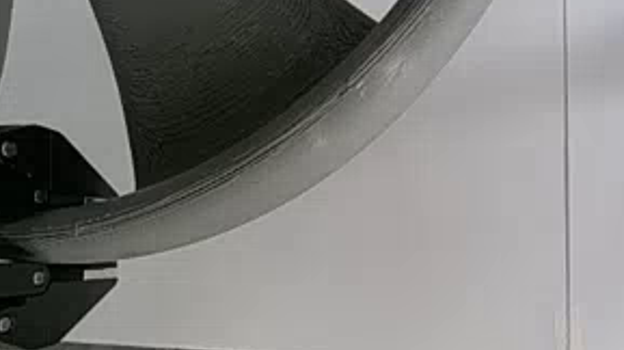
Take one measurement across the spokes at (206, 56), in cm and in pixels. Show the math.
Physical size ≈ 7.3 cm
Edges: (118, 80), (364, 16)
Apparent size = √((364 - 118)² + (80 - 16)²) = 254 px
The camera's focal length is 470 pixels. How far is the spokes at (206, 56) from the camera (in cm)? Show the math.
Depth = focal length × physical size / apparent size = 470 × 7.3 / 254 = 13.5 cm
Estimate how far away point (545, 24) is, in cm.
39.3
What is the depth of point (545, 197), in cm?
38.7
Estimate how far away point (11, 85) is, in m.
0.493
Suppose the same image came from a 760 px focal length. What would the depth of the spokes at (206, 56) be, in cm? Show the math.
Depth = focal length × physical size / apparent size = 760 × 7.3 / 254 = 21.8 cm
